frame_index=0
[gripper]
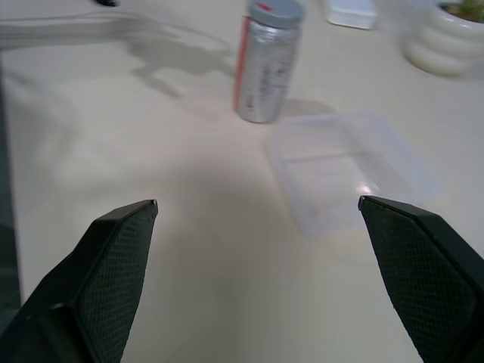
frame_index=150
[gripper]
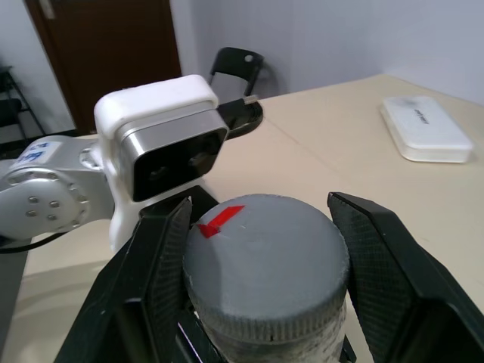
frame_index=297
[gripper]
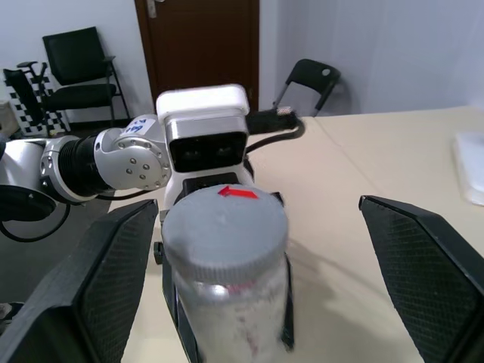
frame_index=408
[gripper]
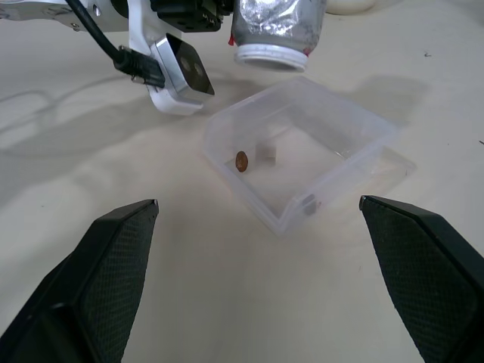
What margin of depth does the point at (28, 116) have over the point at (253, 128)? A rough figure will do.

My estimate is 51 millimetres.

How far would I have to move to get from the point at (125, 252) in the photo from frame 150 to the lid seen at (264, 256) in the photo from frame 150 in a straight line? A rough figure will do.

Roughly 35 millimetres in a straight line.

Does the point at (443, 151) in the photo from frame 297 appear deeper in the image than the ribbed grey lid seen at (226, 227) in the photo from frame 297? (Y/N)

Y

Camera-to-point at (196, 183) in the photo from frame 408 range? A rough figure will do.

Approximately 240 millimetres.

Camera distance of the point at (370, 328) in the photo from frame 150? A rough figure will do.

I'd estimate 73 millimetres.

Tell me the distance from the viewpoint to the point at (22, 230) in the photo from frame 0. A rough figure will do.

The point at (22, 230) in the photo from frame 0 sits about 211 millimetres away.

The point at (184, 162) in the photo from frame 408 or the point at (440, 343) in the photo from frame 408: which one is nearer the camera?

Going with the point at (440, 343) in the photo from frame 408.

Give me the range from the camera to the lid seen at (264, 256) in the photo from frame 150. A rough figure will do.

Its depth is about 78 millimetres.

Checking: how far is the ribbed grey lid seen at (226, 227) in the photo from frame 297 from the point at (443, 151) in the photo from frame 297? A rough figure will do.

Estimated: 585 millimetres.

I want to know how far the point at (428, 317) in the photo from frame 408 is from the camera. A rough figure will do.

Approximately 68 millimetres.

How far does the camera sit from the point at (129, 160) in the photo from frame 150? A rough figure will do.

102 millimetres.

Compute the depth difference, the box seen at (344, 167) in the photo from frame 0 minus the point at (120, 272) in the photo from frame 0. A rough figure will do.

The gap is 220 millimetres.

